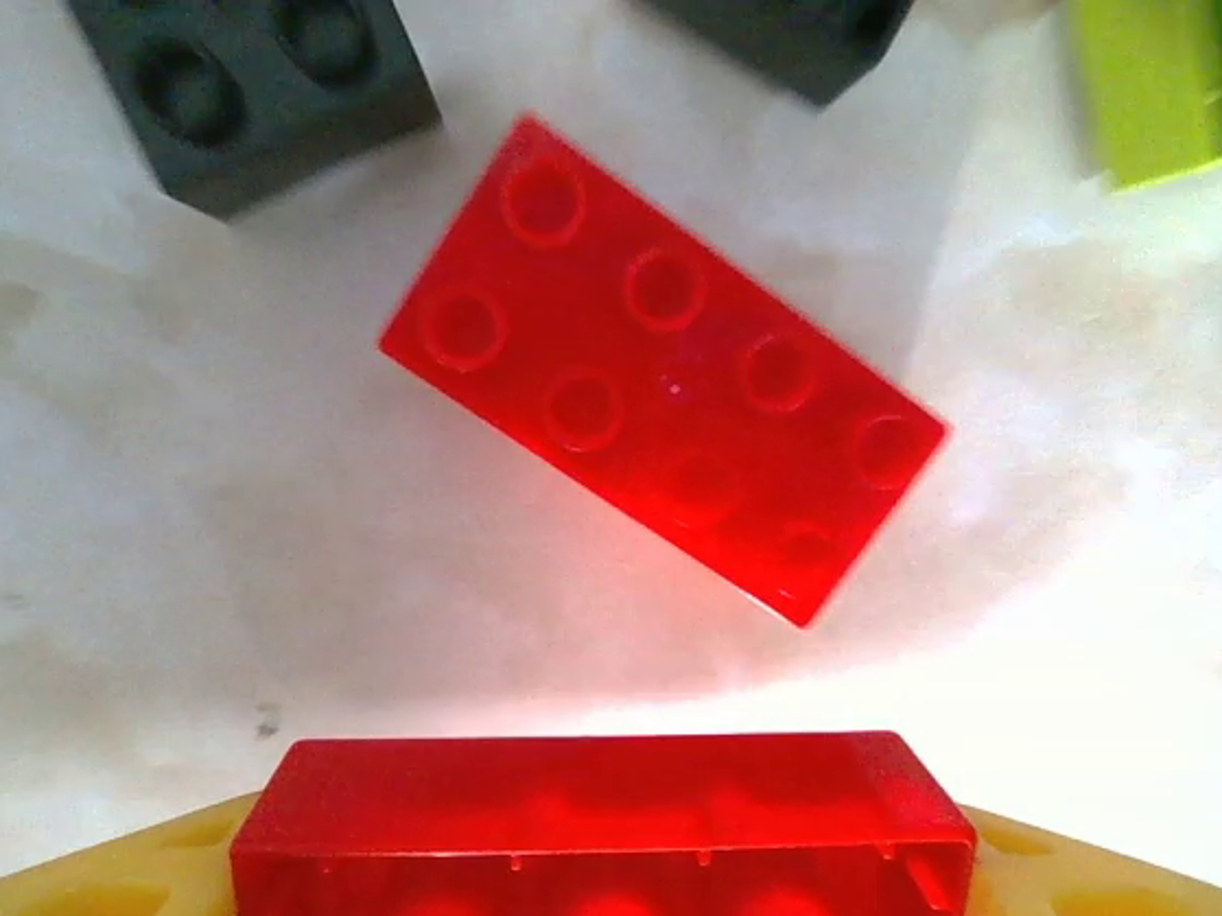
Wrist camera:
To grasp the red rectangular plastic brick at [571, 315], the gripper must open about 1.2 inches.
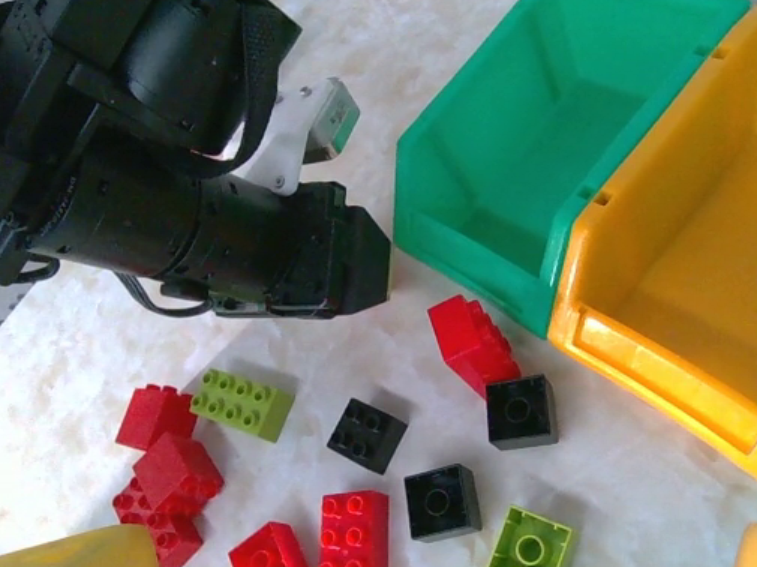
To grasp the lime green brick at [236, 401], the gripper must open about 1.2 inches.
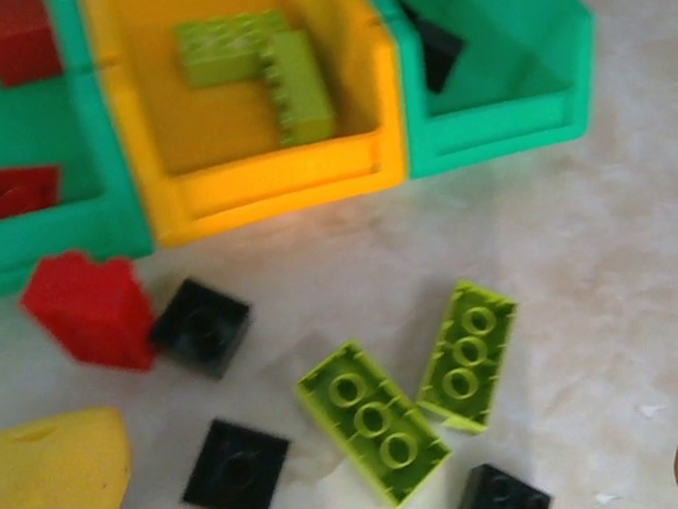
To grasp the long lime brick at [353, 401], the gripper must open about 1.3 inches.
